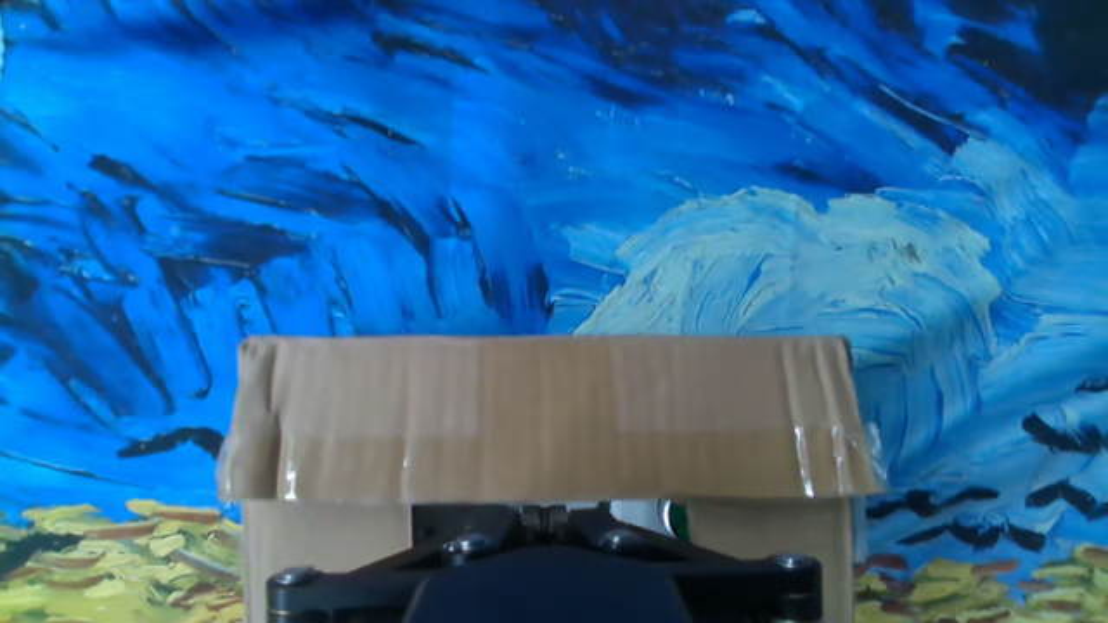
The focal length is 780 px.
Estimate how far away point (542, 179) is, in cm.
41.4
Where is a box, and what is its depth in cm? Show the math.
Location: (386, 424)
Opposite edges: (220, 479), (880, 479)
Size in pixels = 880 − 220 = 660 px
Actual size ≈ 20.5 cm
Depth = focal length × actual size ÷ size in pixels = 780 × 20.5 ÷ 660 = 24.2 cm
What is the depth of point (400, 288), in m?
0.410
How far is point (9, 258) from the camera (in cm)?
40.6
